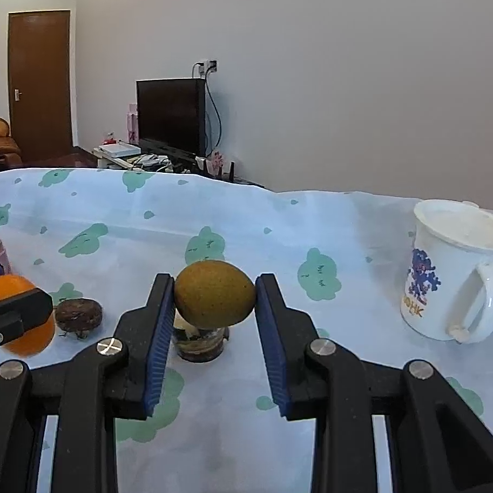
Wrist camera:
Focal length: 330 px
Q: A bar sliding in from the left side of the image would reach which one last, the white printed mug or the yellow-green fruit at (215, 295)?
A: the white printed mug
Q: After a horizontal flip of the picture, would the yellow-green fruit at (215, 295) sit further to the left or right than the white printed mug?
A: right
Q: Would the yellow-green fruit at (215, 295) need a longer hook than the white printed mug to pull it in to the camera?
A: no
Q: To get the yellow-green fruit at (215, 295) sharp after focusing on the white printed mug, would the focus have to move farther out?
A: no
